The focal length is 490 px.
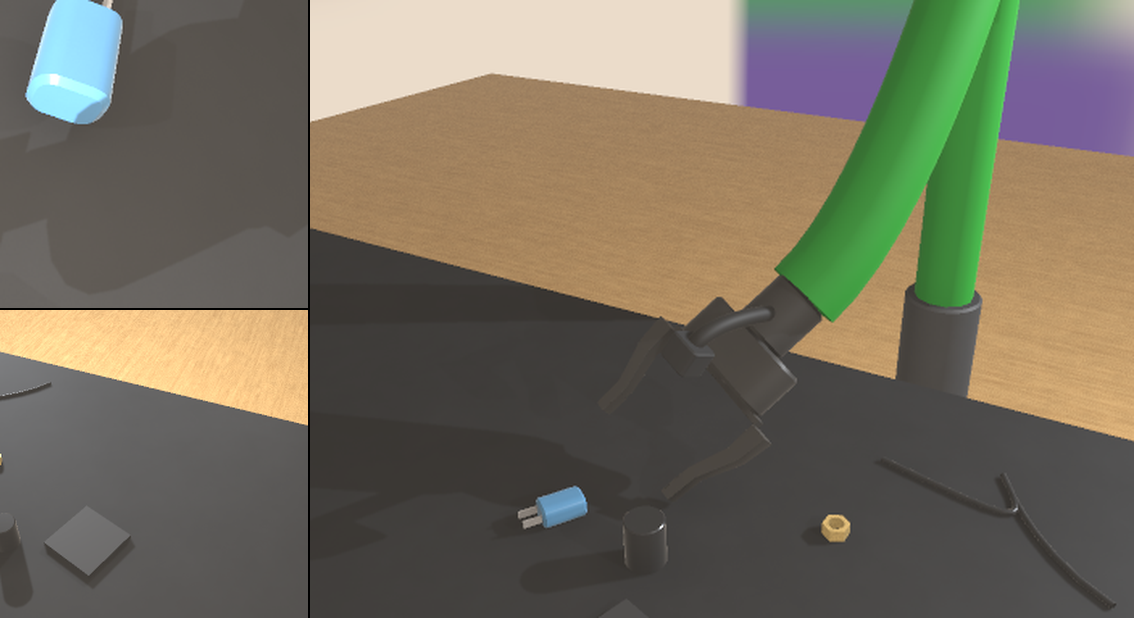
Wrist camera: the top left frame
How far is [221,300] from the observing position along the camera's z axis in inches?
5.82

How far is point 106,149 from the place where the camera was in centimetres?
15.0

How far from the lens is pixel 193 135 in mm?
170

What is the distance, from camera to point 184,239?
0.151 m

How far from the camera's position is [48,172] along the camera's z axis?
13.8 centimetres

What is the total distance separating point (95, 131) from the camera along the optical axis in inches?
5.95
